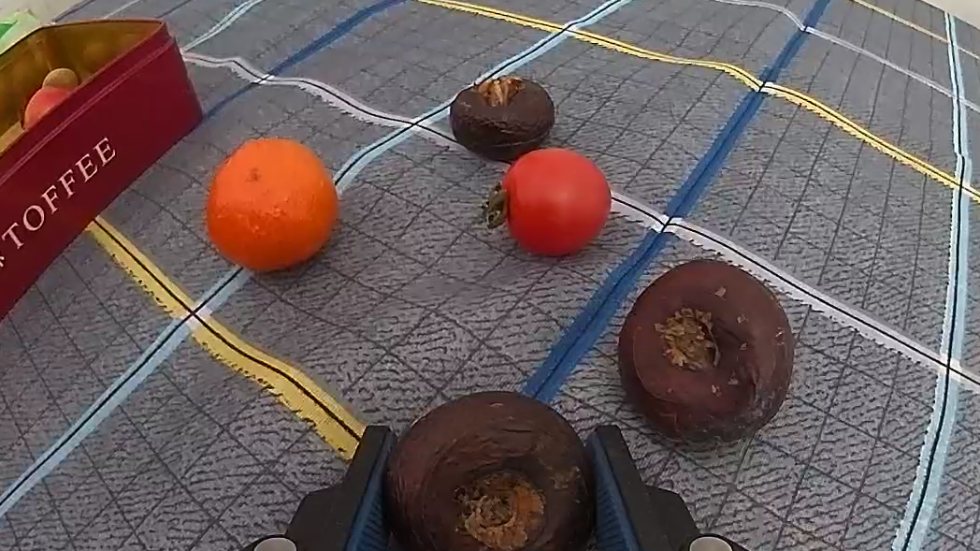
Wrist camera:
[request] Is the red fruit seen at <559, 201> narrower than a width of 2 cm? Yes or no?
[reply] No
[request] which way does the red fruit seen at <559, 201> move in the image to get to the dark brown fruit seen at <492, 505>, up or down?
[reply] down
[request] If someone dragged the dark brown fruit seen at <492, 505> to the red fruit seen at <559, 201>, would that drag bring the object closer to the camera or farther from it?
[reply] farther
